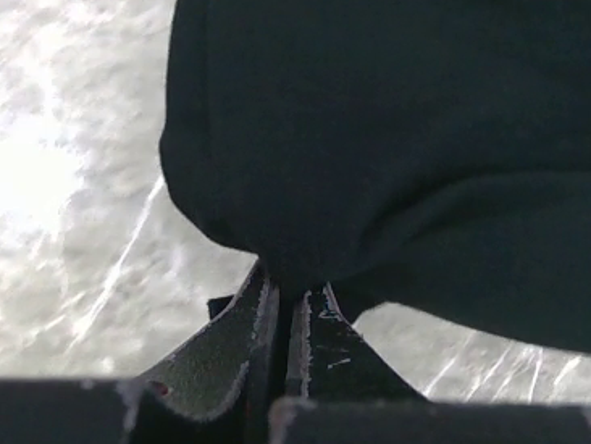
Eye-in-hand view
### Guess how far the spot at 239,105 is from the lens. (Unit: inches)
Close to 10.5 in.

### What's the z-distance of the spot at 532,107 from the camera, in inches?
The depth is 11.5 in.

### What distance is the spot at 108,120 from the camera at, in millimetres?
About 292 mm.

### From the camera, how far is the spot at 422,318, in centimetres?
Somewhere near 36.7 cm.

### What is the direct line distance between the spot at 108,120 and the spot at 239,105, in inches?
About 2.7 in.

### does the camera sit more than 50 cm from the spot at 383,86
No

